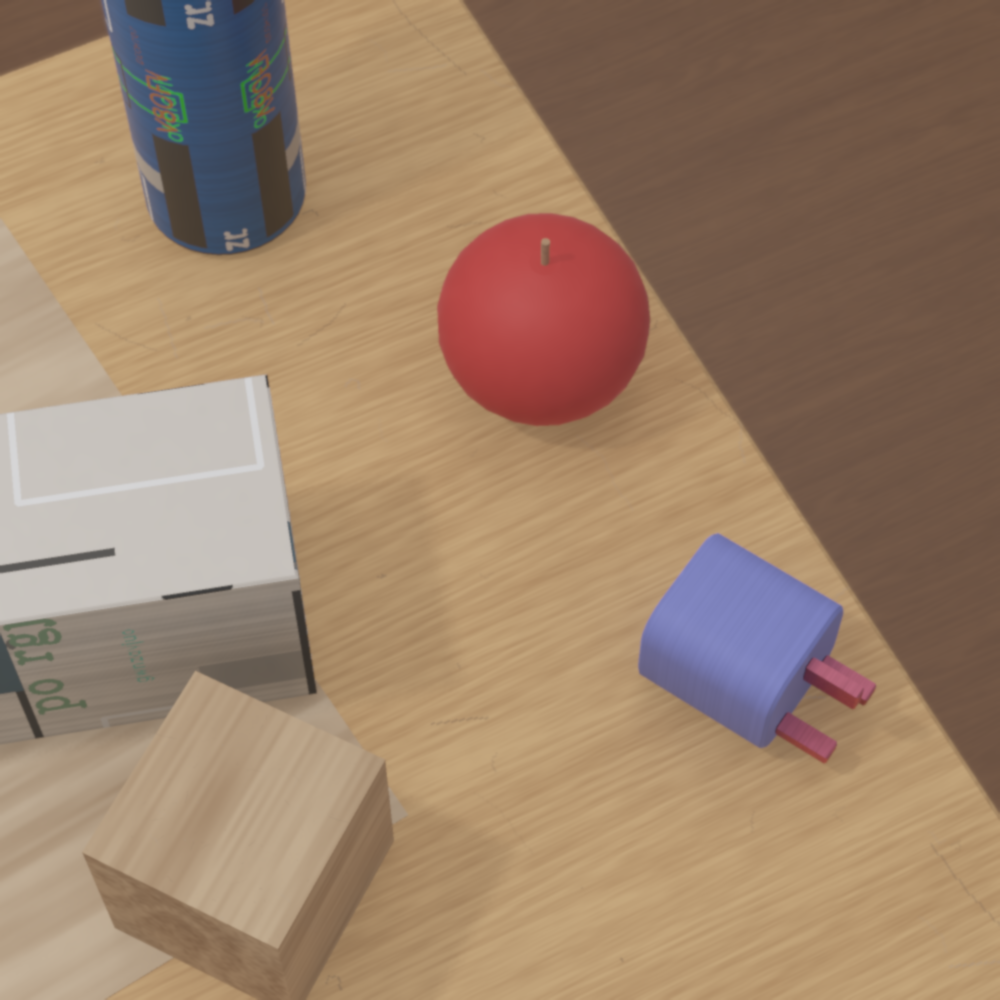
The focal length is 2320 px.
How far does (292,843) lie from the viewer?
1.948 feet

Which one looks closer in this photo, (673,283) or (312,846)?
(312,846)

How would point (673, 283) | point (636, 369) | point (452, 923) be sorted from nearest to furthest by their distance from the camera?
point (452, 923) → point (636, 369) → point (673, 283)

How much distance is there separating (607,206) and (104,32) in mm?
454

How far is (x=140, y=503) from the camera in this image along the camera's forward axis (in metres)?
0.62

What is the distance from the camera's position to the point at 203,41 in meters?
0.66

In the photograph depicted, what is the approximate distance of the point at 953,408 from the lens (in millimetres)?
1750

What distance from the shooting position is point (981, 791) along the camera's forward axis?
66.4 cm

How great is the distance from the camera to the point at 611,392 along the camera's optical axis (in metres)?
0.70

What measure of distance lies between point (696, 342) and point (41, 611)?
3.974 ft

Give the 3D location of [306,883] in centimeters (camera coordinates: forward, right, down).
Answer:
(58.8, -4.9, 9.7)

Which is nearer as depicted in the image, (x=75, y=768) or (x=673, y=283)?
(x=75, y=768)

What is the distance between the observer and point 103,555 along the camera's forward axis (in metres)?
0.62

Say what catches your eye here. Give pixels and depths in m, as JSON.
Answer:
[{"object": "charger", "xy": [748, 647], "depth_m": 0.643}]

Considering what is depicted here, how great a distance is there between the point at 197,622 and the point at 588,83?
1344 mm

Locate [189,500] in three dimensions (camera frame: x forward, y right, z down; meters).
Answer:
(0.625, -0.084, 0.000)

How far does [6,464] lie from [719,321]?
1204 mm

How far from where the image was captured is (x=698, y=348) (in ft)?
5.83
